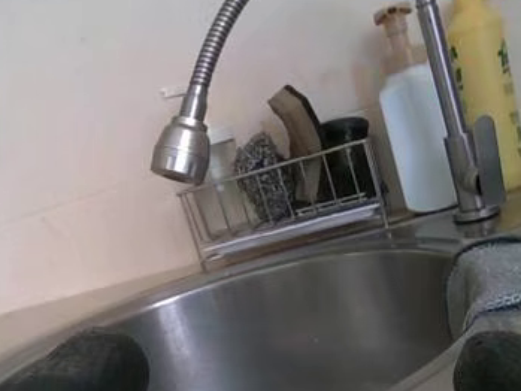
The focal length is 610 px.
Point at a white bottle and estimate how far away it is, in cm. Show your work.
Location: (406, 97)
Opposite edges: (385, 7), (435, 209)
Span in the image = sqrt((435 - 385)^2 + (209 - 7)^2) = 208 px
Physical span: about 18.4 cm
Distance = focal length * physical span / span in the image = 610 * 18.4 / 208 = 54.0 cm
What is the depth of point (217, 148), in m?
0.62
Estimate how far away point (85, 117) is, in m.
0.68
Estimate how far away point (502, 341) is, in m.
0.10
